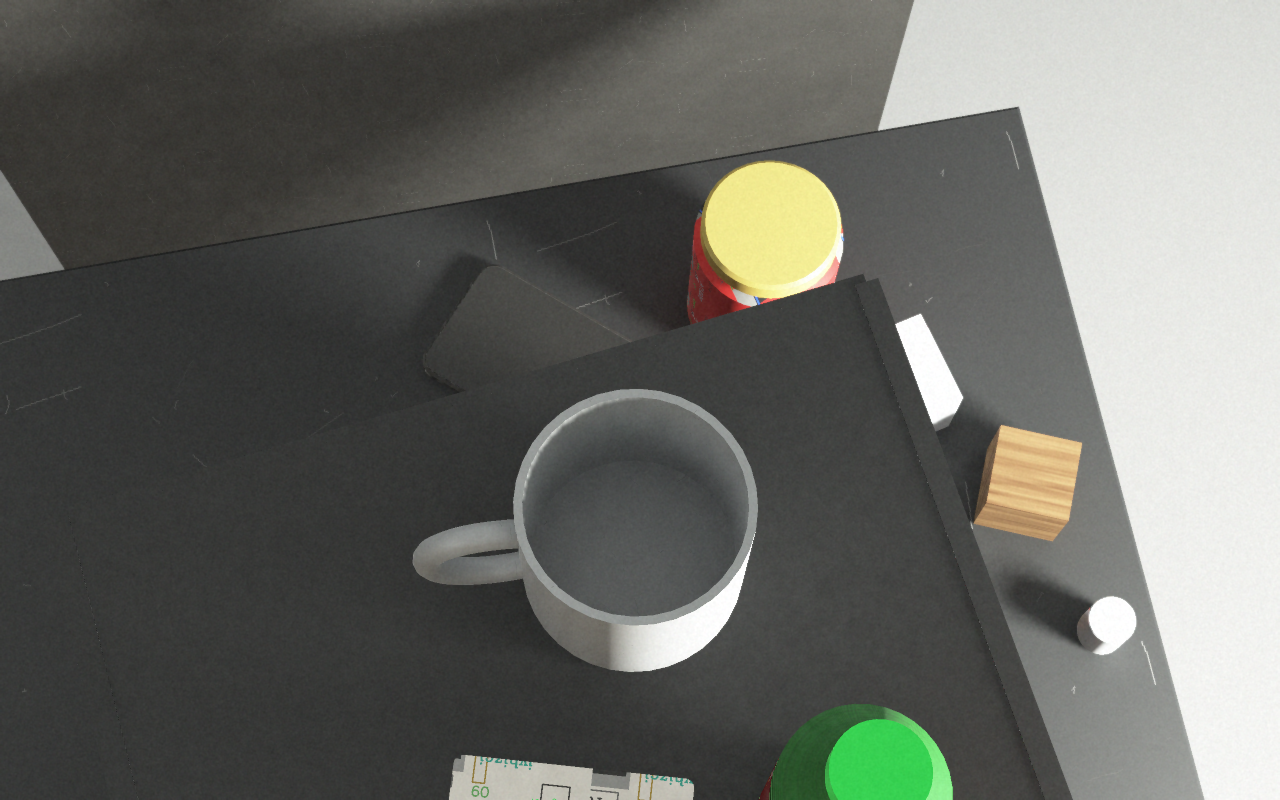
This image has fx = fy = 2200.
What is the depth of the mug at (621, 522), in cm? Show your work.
Physical size: about 8.3 cm
Edge pixels: (519, 470), (740, 584)
Size in pixels = sqrt((740 - 519)^2 + (584 - 470)^2) = 249 px
Distance = focal length * physical size / size in pixels = 2200 * 8.3 / 249 = 73.3 cm
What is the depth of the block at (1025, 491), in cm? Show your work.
Physical size: about 5.4 cm
Edge pixels: (1017, 533), (1038, 434)
Size in pixels = sqrt((1038 - 1017)^2 + (533 - 434)^2) = 101 px
Distance = focal length * physical size / size in pixels = 2200 * 5.4 / 101 = 117.6 cm
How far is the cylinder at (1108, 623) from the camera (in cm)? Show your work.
Physical size: about 3.1 cm
Edge pixels: (1085, 647), (1127, 604)
Size in pixels = sqrt((1127 - 1085)^2 + (647 - 604)^2) = 60 px
Distance = focal length * physical size / size in pixels = 2200 * 3.1 / 60 = 113.7 cm
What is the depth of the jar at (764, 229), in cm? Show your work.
Physical size: about 7.4 cm
Edge pixels: (692, 251), (837, 209)
Size in pixels = sqrt((837 - 692)^2 + (251 - 209)^2) = 151 px
Distance = focal length * physical size / size in pixels = 2200 * 7.4 / 151 = 107.8 cm
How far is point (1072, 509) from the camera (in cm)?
115.4
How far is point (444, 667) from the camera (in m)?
0.793
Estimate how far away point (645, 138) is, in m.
1.609
